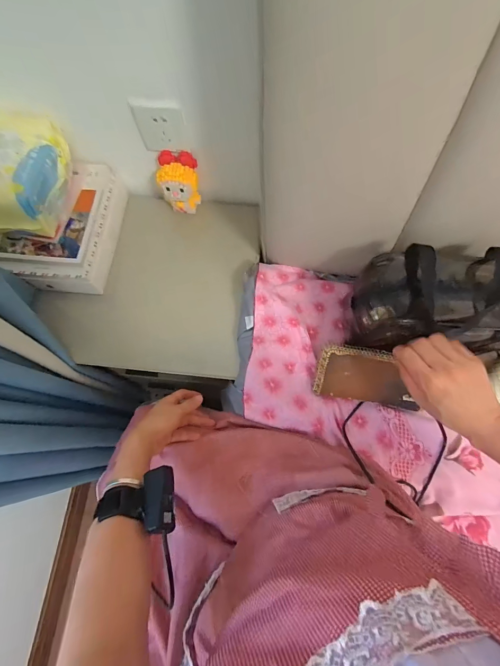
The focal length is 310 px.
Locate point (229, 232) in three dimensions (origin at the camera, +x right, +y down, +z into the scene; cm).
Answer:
(-5.0, -24.0, 73.8)

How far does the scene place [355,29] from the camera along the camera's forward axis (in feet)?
1.13

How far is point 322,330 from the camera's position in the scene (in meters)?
0.60

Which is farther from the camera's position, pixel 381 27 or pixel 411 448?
pixel 411 448

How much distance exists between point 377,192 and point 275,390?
35.6 centimetres

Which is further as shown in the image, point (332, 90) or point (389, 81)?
point (332, 90)

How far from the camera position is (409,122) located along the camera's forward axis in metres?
0.37

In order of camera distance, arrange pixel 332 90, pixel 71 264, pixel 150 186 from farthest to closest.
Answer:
pixel 150 186 > pixel 71 264 > pixel 332 90

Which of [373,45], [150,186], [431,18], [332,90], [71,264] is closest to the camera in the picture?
[431,18]

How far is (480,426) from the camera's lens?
36.8cm

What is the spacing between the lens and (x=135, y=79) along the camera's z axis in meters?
0.60

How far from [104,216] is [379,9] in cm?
54.0

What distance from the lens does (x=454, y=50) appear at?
0.30m

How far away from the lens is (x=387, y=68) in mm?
347

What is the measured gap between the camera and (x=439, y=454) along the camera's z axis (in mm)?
541

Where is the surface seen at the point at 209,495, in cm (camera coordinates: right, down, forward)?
(-6.4, 25.7, 49.0)

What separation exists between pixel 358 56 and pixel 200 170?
355mm

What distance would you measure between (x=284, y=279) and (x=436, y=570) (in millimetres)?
487

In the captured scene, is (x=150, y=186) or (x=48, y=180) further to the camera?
(x=150, y=186)

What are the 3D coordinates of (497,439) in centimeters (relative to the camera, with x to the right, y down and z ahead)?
(28.8, 12.4, 36.2)

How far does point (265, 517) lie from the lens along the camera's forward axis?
1.412ft

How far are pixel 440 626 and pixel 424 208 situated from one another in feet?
1.57

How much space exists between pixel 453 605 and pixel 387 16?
51.9 cm
